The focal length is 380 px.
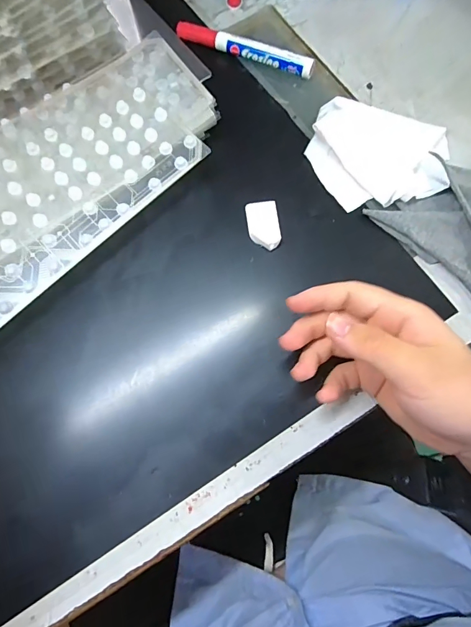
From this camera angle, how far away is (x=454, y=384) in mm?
206

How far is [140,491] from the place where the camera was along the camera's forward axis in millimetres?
279

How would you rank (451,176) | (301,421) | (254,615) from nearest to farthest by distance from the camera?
(301,421), (451,176), (254,615)

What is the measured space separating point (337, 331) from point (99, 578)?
0.23m

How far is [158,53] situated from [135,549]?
406mm

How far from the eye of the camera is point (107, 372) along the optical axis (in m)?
0.30

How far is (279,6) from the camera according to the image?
406 mm

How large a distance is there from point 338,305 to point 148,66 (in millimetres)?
279

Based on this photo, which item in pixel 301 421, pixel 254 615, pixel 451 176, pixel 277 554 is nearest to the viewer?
pixel 301 421

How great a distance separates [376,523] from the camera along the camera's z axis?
42.4cm

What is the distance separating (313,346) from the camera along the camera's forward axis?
0.885 ft

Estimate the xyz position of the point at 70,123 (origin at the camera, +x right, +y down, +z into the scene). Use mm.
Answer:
(-144, -166, 335)

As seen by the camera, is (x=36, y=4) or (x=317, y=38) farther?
(x=317, y=38)

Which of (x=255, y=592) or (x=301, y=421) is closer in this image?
(x=301, y=421)

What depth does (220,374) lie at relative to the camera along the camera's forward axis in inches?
11.74

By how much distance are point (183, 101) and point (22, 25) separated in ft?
0.43

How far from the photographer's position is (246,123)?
0.36 metres

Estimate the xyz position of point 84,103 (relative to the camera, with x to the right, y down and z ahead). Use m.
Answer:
(-0.134, -0.187, 0.341)

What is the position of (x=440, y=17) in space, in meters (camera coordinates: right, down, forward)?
(0.212, -0.305, 0.397)

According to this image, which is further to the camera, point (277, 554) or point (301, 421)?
point (277, 554)

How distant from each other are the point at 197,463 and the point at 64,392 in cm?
12.2

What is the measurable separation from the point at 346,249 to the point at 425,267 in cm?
6.6

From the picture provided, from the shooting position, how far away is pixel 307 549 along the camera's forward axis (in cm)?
39.0
